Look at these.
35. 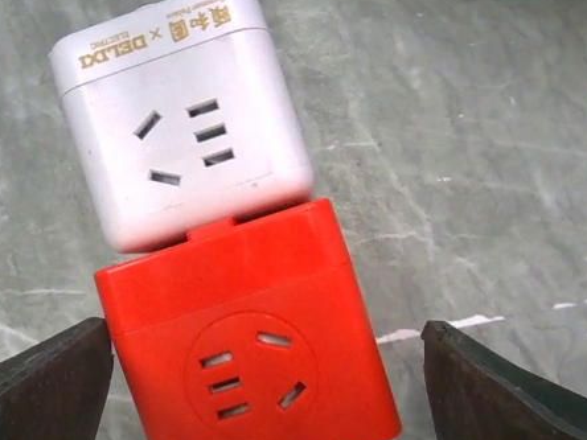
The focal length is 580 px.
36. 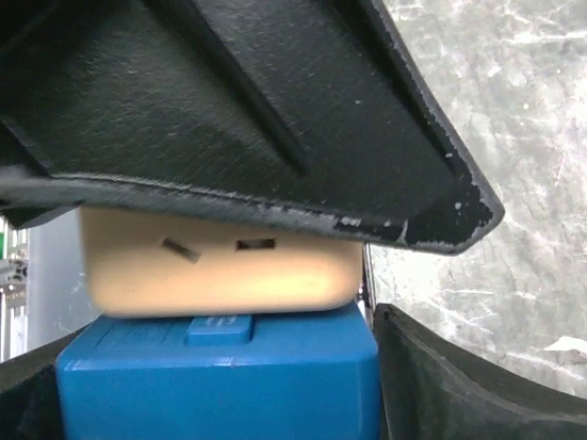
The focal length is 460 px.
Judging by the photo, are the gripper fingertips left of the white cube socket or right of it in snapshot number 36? right
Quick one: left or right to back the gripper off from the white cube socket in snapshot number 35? right
